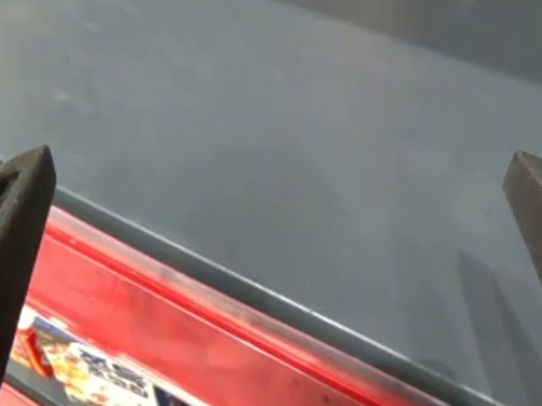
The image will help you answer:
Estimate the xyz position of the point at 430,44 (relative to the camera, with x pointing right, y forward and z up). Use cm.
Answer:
(6.4, 24.1, 6.4)

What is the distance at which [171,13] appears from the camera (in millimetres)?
248

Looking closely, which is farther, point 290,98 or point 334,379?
point 290,98

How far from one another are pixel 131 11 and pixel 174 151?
0.269 ft

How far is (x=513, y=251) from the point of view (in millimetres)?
185

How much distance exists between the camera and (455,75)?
231mm

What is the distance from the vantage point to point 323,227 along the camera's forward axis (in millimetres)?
188

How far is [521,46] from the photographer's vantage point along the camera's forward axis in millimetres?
242

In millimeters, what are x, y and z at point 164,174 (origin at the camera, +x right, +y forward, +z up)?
(-36, 198, 10)

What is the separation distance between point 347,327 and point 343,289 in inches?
0.47

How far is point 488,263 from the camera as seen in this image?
0.182 meters

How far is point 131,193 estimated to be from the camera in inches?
7.57

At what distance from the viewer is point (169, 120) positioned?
21.2 cm

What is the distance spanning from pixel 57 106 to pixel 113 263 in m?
0.070

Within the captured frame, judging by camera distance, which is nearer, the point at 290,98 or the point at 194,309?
the point at 194,309

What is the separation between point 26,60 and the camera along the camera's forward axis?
22.7 centimetres

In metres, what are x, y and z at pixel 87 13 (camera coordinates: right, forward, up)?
(-0.078, 0.246, 0.081)

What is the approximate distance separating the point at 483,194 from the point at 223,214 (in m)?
0.085

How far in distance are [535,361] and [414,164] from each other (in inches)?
2.85

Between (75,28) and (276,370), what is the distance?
0.162 metres

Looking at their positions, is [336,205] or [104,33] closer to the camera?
[336,205]
